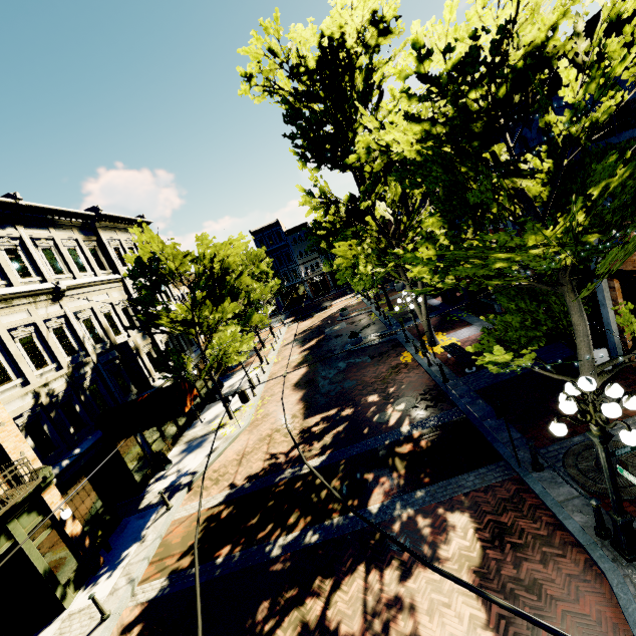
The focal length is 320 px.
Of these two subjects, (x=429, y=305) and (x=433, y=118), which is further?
(x=429, y=305)

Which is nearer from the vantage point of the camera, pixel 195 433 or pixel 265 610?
pixel 265 610

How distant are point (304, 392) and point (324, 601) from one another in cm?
1192

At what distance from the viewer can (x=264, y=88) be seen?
15615 mm

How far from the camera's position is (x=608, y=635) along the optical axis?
521 cm

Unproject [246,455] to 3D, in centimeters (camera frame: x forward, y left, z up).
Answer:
(1492, 332, -640)

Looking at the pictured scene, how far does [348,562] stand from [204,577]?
453 cm

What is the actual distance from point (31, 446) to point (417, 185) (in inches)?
591

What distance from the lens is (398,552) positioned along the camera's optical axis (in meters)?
7.82

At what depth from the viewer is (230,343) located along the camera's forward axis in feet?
55.4

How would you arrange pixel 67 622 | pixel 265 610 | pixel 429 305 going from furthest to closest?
pixel 429 305 > pixel 67 622 > pixel 265 610

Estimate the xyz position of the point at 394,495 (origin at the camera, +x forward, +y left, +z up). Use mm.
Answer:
(9484, -2266, -5223)

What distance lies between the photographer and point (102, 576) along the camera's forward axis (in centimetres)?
1090

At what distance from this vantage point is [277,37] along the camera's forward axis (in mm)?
13924

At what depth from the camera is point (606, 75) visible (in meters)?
4.91

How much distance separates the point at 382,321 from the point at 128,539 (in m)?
20.3

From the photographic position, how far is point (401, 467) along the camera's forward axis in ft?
34.1

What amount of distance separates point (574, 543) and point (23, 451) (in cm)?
1530

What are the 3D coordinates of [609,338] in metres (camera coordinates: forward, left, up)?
(10.67, -9.69, -0.68)

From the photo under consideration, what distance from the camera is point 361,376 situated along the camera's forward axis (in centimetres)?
1810

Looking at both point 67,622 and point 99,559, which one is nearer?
point 67,622

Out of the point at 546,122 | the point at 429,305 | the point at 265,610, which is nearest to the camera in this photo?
the point at 546,122

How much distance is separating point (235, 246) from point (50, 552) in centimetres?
1398
